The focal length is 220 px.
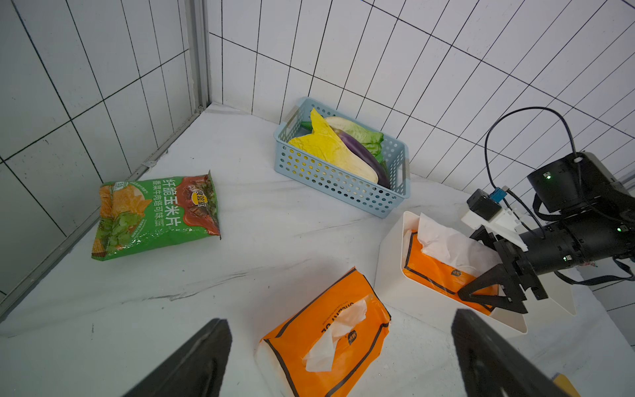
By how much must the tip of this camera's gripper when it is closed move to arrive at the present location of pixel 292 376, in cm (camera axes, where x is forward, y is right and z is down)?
(11.4, -3.4, 10.5)

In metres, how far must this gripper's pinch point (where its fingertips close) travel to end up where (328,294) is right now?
0.19

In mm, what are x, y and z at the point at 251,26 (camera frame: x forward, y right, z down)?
(470, -164, -341)

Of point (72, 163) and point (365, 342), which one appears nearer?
point (365, 342)

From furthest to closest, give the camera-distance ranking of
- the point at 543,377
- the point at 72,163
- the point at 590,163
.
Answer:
the point at 72,163, the point at 590,163, the point at 543,377

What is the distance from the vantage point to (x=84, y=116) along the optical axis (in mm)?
302

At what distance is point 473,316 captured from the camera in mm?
83

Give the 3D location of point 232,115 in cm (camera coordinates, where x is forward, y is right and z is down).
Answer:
(54.2, -23.4, -19.1)

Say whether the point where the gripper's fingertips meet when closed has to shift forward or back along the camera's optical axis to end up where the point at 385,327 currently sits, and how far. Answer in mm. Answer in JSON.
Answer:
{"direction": "forward", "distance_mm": 197}

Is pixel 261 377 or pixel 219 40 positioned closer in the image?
pixel 261 377

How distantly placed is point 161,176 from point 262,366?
324 millimetres

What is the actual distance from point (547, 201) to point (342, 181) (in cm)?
30.1

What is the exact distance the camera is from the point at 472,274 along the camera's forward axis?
336 mm

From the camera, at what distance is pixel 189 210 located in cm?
32.2

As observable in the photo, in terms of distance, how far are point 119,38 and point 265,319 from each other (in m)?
0.43

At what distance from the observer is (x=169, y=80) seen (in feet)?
1.47

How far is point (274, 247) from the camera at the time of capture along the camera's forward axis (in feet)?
1.22

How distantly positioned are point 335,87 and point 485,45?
32.6 cm

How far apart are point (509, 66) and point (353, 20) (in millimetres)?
362

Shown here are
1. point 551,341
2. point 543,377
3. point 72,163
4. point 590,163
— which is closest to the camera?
point 543,377

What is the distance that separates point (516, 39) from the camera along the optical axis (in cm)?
46.5

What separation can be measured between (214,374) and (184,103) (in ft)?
1.91

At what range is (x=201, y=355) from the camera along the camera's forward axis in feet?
0.27

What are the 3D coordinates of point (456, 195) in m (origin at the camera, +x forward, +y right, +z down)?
(0.686, 0.394, -0.013)

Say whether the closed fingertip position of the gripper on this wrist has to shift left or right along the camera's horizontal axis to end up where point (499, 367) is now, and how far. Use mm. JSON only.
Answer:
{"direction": "right", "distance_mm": 49}

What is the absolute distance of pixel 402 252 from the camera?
343mm

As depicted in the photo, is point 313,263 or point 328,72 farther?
point 328,72
